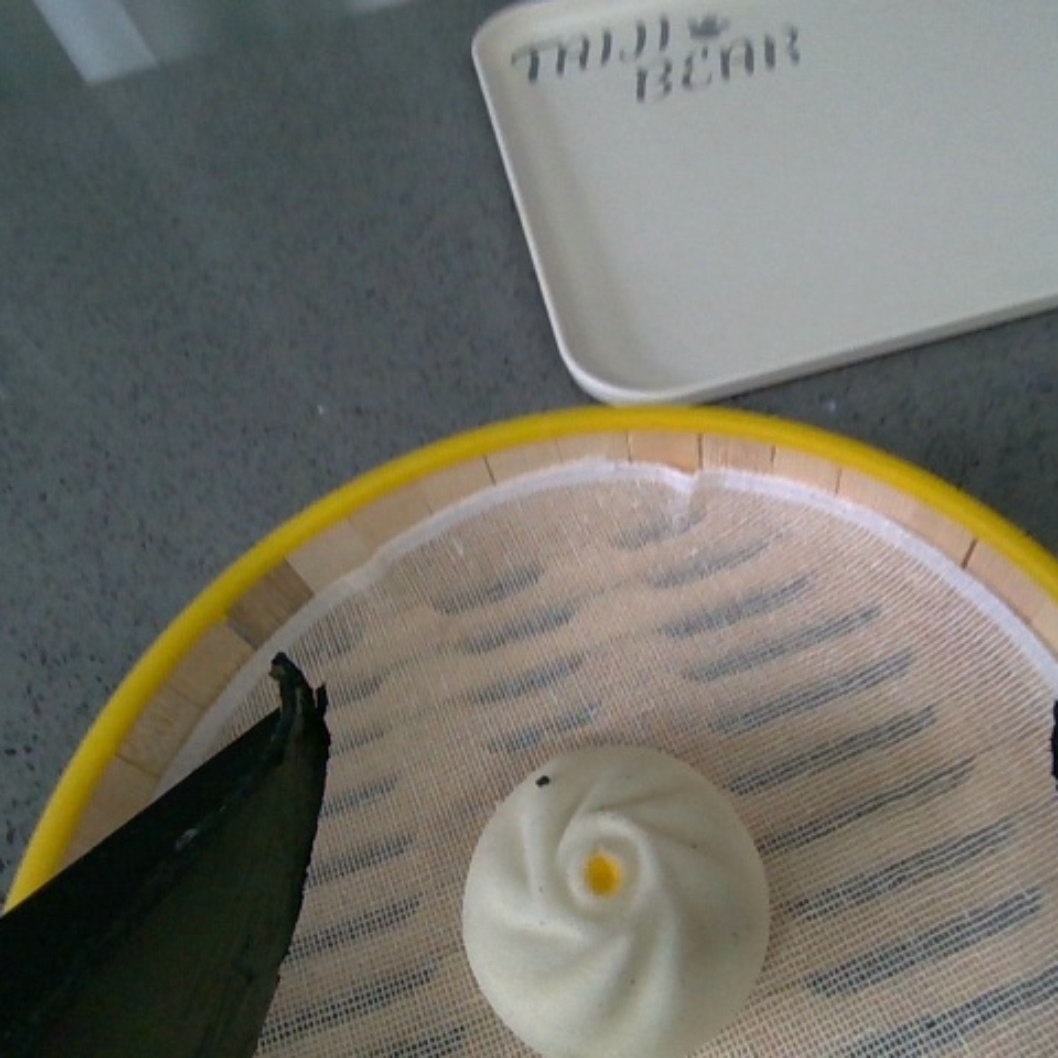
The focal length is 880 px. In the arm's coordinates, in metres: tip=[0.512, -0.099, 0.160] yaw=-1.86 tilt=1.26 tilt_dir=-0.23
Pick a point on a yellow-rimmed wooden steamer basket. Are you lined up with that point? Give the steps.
Yellow-rimmed wooden steamer basket: pixel (230, 640)
Going straight down, the gripper lands at: (711, 916)
Error right in the picture: about -0.102 m
Error up in the picture: about 0.062 m
Picture right, in the arm's axes = (cos(yaw), sin(yaw)) = (cos(-1.86), sin(-1.86)) = (-0.285, -0.958)
Picture up, in the arm's axes = (-sin(yaw), cos(yaw)) = (0.958, -0.285)
Move = error right * picture right + error up * picture up = -0.102 * (-0.285, -0.958) + 0.062 * (0.958, -0.285) = (0.088, 0.080) m
Goal = tip + move = (0.512, -0.099) + (0.088, 0.080) = (0.600, -0.019) m
Distance to move = sqrt(0.088^2 + 0.080^2) = 0.119 m
Lined up (within 0.02 m)? 0.119 >= 0.02, so no
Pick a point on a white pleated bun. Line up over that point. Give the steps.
White pleated bun: pixel (607, 895)
Going straight down, the gripper lands at: (711, 916)
Error right in the picture: about -0.016 m
Error up in the picture: about 0.002 m
Picture right, in the arm's axes = (cos(yaw), sin(yaw)) = (cos(-1.86), sin(-1.86)) = (-0.285, -0.958)
Picture up, in the arm's axes = (-sin(yaw), cos(yaw)) = (0.958, -0.285)
Move = error right * picture right + error up * picture up = -0.016 * (-0.285, -0.958) + 0.002 * (0.958, -0.285) = (0.006, 0.015) m
Goal = tip + move = (0.512, -0.099) + (0.006, 0.015) = (0.518, -0.084) m
Distance to move = sqrt(0.006^2 + 0.015^2) = 0.016 m
Already lined up (within 0.02 m)? 0.016 < 0.02, so yes
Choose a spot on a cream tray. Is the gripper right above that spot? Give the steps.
Cream tray: pixel (933, 199)
Going straight down, the gripper lands at: (711, 916)
Error right in the picture: about 0.103 m
Error up in the picture: about 0.270 m
Picture right, in the arm's axes = (cos(yaw), sin(yaw)) = (cos(-1.86), sin(-1.86)) = (-0.285, -0.958)
Picture up, in the arm's axes = (-sin(yaw), cos(yaw)) = (0.958, -0.285)
Move = error right * picture right + error up * picture up = 0.103 * (-0.285, -0.958) + 0.270 * (0.958, -0.285) = (0.229, -0.176) m
Goal = tip + move = (0.512, -0.099) + (0.229, -0.176) = (0.741, -0.275) m
Distance to move = sqrt(0.229^2 + (-0.176)^2) = 0.289 m
Lined up (within 0.02 m)? 0.289 >= 0.02, so no
